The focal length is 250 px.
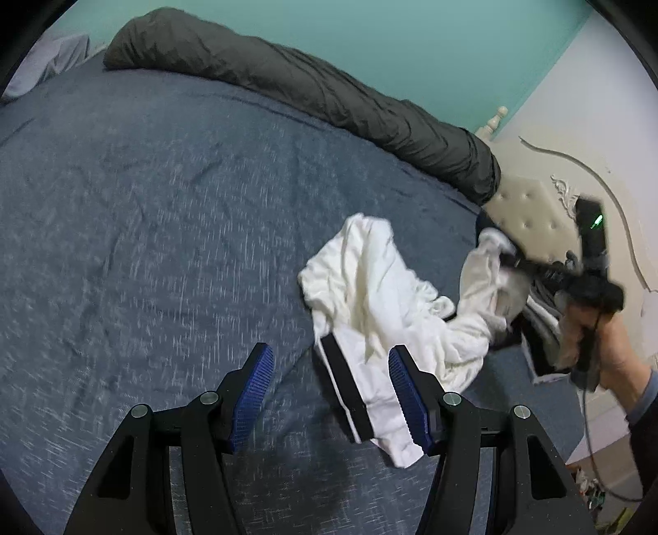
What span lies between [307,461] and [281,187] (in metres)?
0.367

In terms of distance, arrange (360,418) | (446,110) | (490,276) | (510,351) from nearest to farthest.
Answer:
1. (360,418)
2. (490,276)
3. (510,351)
4. (446,110)

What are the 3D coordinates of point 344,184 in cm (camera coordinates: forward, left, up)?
(49.4, -3.3, 20.2)

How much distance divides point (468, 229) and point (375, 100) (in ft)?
1.868

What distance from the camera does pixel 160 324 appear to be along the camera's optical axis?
0.582ft

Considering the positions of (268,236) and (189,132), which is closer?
(268,236)

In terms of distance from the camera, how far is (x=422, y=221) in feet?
1.948

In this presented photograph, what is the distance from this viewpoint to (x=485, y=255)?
0.247m

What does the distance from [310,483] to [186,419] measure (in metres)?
0.159

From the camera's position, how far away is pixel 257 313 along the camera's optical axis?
23.4cm

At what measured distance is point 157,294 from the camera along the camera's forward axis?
188 mm

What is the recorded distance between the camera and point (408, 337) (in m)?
0.225

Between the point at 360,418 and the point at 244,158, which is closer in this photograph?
the point at 360,418

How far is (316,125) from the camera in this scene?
64.9cm

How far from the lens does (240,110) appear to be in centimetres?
48.8

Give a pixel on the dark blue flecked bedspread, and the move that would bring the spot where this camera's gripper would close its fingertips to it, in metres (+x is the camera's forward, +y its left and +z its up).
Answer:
(144,247), offset (0.070, 0.182, 0.070)

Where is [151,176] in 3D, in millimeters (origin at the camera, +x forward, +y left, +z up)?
(250, 231, 140)

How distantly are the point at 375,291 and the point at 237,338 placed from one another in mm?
132
